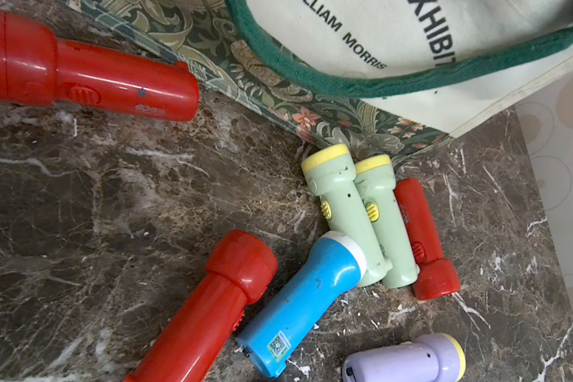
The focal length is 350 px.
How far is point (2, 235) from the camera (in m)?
0.198
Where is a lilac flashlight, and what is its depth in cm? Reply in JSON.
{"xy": [386, 370], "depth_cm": 28.4}
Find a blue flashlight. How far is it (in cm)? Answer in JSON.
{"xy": [334, 268], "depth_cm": 27.2}
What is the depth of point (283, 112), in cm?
33.1
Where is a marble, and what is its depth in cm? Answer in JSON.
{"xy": [16, 234], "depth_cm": 20.1}
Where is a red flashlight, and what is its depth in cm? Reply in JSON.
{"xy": [36, 69], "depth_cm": 19.3}
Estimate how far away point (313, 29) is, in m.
0.225
